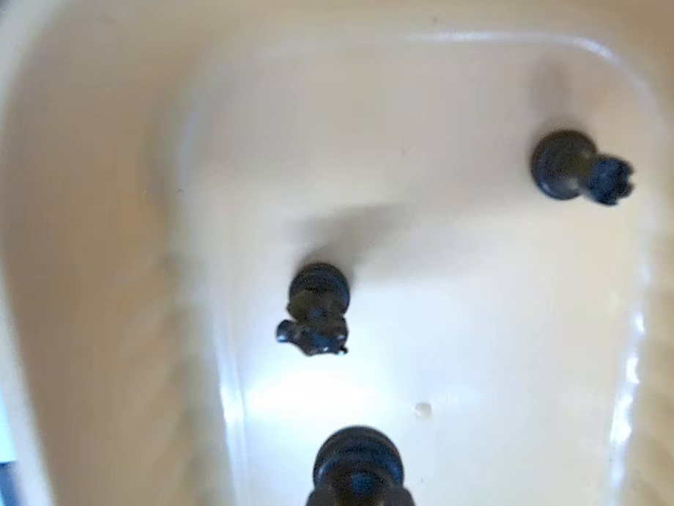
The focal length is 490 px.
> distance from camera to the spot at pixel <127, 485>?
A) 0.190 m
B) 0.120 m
B) 0.120 m
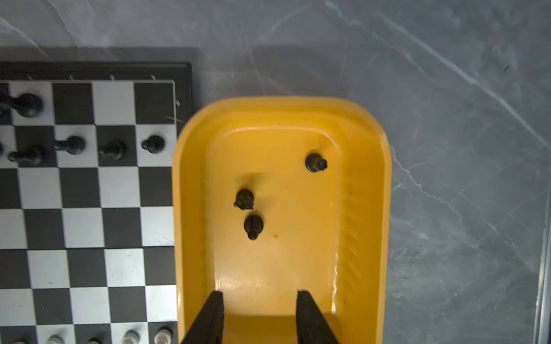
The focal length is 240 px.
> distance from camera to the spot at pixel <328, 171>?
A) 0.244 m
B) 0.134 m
A) 0.244 m
